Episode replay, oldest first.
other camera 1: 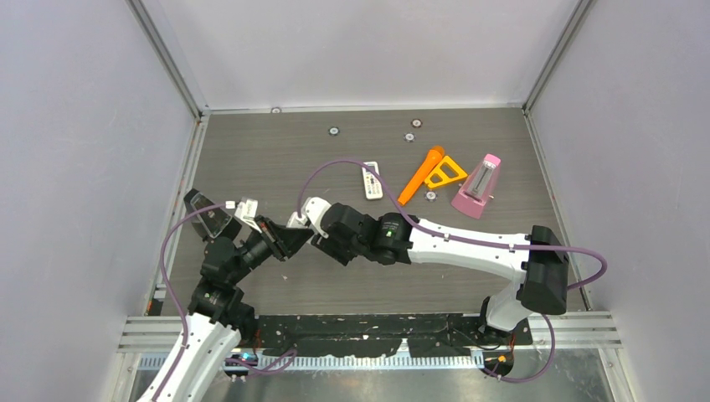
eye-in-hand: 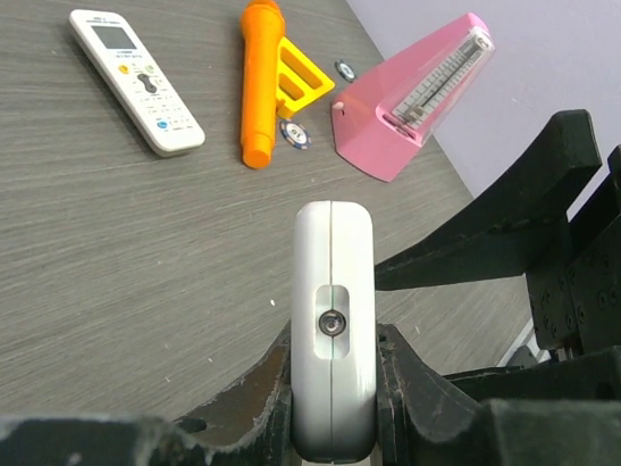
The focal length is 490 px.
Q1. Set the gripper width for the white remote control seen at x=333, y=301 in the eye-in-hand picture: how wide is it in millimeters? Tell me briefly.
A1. It measures about 16 mm.

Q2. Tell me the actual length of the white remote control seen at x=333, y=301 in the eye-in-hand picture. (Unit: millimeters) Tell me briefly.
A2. It comes to about 51 mm.

